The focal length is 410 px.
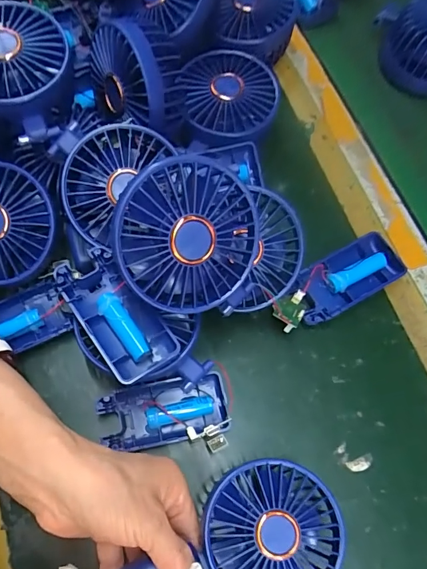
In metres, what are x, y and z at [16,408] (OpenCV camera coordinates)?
(-0.109, 0.069, 0.209)

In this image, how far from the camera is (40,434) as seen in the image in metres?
0.200

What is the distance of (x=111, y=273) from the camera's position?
28.2 cm

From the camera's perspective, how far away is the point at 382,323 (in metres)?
0.337

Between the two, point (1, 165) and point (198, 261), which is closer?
point (198, 261)

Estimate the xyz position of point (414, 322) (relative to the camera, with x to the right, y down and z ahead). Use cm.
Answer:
(16.0, 3.5, 33.8)

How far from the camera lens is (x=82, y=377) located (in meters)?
0.297

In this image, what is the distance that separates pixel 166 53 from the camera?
32.5cm

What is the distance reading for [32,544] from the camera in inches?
9.57

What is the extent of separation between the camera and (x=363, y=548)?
265 millimetres

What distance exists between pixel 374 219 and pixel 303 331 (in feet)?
0.406

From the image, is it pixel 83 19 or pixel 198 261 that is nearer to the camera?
pixel 198 261

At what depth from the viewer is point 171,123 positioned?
0.341 meters

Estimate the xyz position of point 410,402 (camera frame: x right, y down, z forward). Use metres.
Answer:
(0.150, 0.094, 0.311)

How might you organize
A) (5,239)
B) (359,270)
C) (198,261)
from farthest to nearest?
(359,270) → (5,239) → (198,261)

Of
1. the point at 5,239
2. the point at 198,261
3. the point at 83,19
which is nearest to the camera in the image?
the point at 198,261

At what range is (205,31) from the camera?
0.378 meters

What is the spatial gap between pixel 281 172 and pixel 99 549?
0.329 meters

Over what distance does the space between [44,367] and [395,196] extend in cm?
33.6

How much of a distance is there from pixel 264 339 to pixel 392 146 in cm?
27.9

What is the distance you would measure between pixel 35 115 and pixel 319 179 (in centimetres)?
23.6

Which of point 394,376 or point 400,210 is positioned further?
point 400,210

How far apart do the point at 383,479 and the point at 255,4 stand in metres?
0.415
